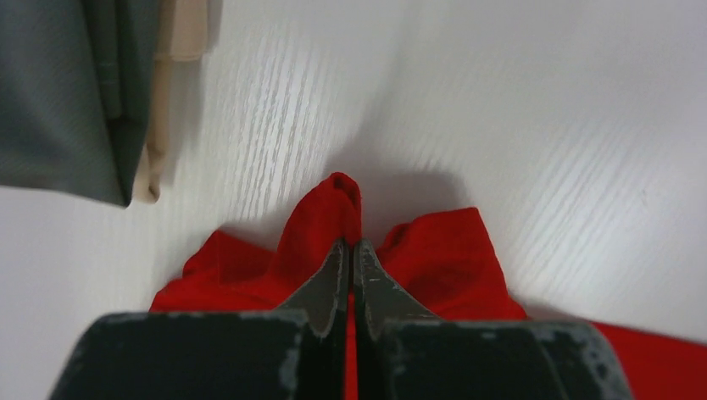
In this image, the depth of the spot at pixel (x=569, y=97) is roughly 159 millimetres.
Between the spot at pixel (x=633, y=169) and the spot at pixel (x=671, y=312), the one that lies farther from the camera is the spot at pixel (x=671, y=312).
The estimated depth of the spot at pixel (x=8, y=241) from the camera is 207 millimetres.
The spot at pixel (x=114, y=263) appears at a camera distance of 209 millimetres.
The spot at pixel (x=69, y=313) lies at roughly 227 millimetres from the camera.
